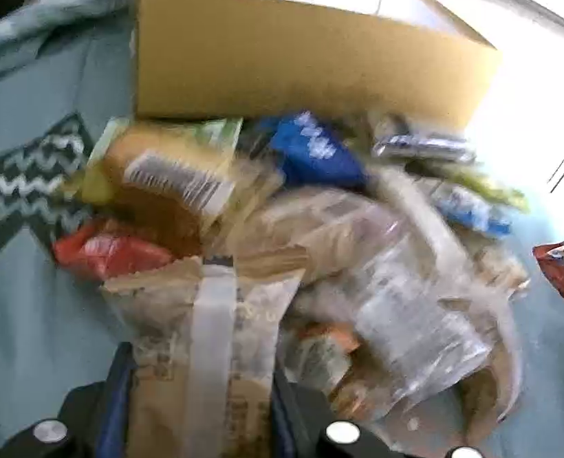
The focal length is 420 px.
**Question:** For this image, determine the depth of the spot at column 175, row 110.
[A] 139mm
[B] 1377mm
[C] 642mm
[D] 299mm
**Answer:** [D]

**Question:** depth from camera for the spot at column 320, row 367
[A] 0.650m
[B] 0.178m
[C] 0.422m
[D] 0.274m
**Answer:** [B]

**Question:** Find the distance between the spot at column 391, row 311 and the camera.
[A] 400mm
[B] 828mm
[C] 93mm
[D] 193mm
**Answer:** [D]

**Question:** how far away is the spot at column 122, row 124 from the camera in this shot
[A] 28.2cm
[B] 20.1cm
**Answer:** [A]

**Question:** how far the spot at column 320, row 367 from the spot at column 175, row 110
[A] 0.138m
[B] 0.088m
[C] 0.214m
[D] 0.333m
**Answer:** [C]

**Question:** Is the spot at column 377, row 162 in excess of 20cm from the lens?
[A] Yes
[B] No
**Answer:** [A]

